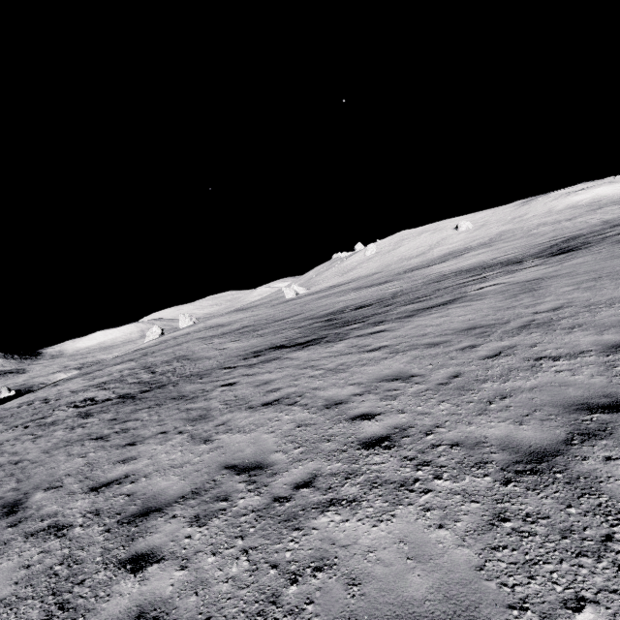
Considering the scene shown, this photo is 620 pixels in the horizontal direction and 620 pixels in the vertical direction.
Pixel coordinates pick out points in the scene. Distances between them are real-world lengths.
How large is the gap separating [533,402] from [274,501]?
4.35m

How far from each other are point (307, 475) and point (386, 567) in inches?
78.4

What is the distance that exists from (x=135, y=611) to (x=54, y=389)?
32.5 metres

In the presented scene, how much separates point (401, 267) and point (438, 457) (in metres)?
57.3

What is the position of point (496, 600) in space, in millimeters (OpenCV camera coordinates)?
(1493, 2323, 2482)

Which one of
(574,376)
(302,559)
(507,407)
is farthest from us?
(574,376)

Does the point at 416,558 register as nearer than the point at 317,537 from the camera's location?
Yes

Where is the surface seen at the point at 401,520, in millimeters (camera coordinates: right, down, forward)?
(1034, 2379, 3500)

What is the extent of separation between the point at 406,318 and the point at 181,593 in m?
13.3

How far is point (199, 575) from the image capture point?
3.54 meters

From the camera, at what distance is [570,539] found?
2781 millimetres

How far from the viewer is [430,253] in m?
64.8

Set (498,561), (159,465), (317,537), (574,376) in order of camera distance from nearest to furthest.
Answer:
1. (498,561)
2. (317,537)
3. (574,376)
4. (159,465)

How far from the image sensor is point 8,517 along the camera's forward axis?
6219 mm

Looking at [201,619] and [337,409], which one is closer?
[201,619]

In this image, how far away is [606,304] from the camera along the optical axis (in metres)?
8.59

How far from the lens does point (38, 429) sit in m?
13.5

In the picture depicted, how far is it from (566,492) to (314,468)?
3197 millimetres

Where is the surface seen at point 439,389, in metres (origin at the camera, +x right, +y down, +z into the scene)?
(2.69, 1.66, 6.44)

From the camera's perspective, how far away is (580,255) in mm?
18234

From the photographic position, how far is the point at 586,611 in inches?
88.7

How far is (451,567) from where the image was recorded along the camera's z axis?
2.84 metres

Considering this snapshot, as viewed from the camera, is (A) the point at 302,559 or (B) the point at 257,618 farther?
(A) the point at 302,559
